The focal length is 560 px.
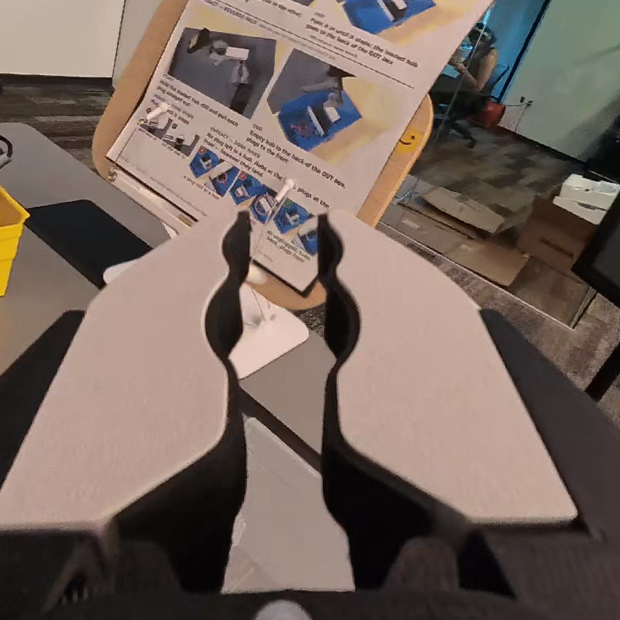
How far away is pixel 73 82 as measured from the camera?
134.44 inches

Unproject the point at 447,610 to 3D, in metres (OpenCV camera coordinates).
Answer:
(0.012, 0.027, 0.056)

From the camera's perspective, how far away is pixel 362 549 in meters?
0.427

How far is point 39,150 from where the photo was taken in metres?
0.868

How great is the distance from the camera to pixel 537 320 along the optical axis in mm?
2720

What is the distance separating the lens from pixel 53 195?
77.3cm

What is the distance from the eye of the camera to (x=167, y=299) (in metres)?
0.097

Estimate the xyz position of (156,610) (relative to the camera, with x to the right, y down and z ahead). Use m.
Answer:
(-0.015, 0.027, 0.055)

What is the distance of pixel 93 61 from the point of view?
11.184ft

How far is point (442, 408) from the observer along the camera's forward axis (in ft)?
0.264

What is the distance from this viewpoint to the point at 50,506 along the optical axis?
67mm
